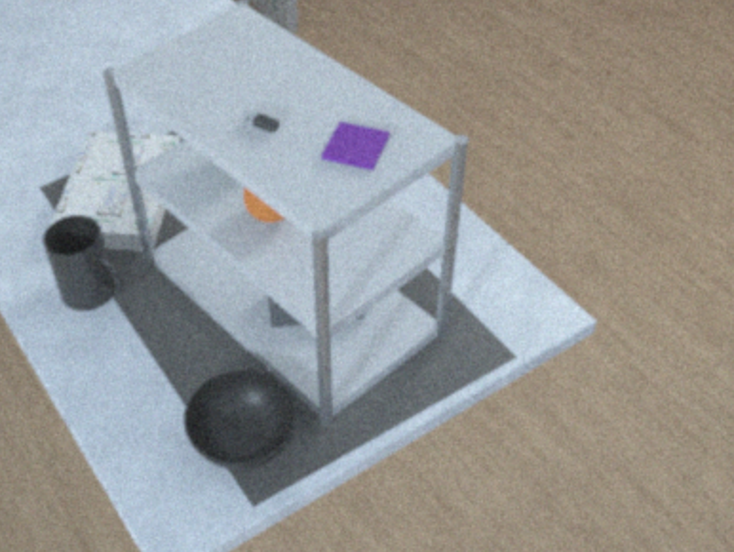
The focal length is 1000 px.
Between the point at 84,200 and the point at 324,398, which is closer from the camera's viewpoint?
the point at 324,398

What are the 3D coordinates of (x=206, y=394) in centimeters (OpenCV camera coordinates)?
(-20.5, 15.2, 127.1)

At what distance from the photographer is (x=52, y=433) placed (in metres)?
2.189

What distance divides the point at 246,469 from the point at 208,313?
28.3cm

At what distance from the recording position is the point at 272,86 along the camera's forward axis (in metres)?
1.199

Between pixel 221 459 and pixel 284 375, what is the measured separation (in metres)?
0.144

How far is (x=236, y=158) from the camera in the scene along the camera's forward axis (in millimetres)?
1111

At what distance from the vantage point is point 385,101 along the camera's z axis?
117.9cm

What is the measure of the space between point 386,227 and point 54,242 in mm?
478

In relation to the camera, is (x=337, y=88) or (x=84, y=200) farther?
(x=84, y=200)

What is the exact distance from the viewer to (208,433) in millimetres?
1262

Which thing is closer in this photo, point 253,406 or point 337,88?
point 337,88

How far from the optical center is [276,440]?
1257 millimetres

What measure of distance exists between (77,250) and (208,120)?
38.4cm

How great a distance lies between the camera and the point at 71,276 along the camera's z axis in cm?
135.3

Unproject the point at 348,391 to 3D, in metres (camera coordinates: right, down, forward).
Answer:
(-0.024, 0.149, 1.300)

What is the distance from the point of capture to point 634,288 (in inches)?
98.35
